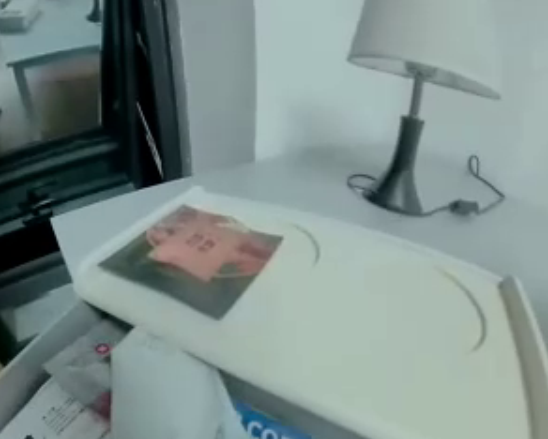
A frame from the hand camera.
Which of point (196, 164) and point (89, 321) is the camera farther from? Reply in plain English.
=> Of point (196, 164) and point (89, 321), the one with the larger depth is point (196, 164).
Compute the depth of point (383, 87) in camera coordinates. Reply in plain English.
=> From the lens, point (383, 87) is about 851 millimeters away.
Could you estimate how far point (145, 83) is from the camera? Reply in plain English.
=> The z-distance from the camera to point (145, 83) is 762 millimeters.
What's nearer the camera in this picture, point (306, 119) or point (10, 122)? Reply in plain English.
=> Of point (10, 122) and point (306, 119), the one nearer the lens is point (306, 119).
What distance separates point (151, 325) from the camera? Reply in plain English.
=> From the viewpoint of this photo, point (151, 325) is 108 millimeters away.
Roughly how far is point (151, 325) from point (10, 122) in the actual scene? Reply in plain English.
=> The real-world distance between point (151, 325) and point (10, 122) is approximately 1364 millimeters.
